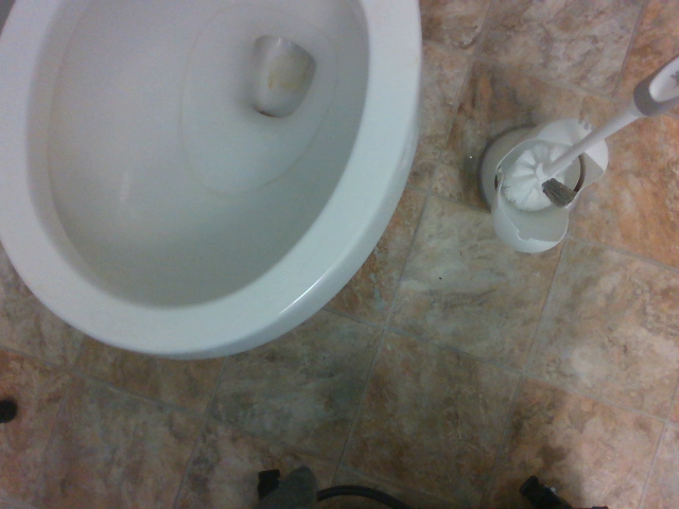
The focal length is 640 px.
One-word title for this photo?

Bathroom

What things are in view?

A white toilet bowl, a white brush in its holder, a tile-patterned floor and some dark objects at the edges.

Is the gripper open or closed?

Can't tell from this view

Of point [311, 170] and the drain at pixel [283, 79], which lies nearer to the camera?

point [311, 170]

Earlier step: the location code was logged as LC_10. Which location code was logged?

LC_10

